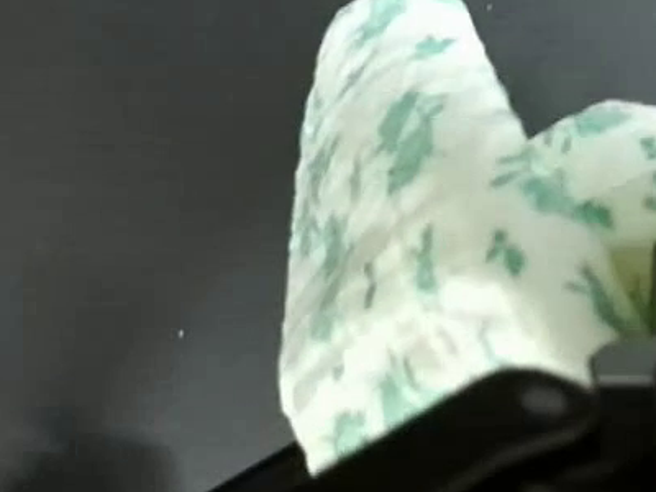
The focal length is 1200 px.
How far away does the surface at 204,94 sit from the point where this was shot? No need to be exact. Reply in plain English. The distance from the camera to the surface at 204,94 is 45 centimeters.
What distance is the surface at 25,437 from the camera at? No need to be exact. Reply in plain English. From the lens, the surface at 25,437 is about 54 centimeters away.
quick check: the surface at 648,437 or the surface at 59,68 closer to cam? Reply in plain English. From the camera's viewpoint, the closer of the surface at 648,437 and the surface at 59,68 is the surface at 648,437.
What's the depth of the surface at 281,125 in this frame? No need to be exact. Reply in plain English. The camera sees the surface at 281,125 at a depth of 45 centimeters.
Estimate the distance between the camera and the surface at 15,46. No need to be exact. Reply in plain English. In camera coordinates, the surface at 15,46 has a depth of 46 centimeters.
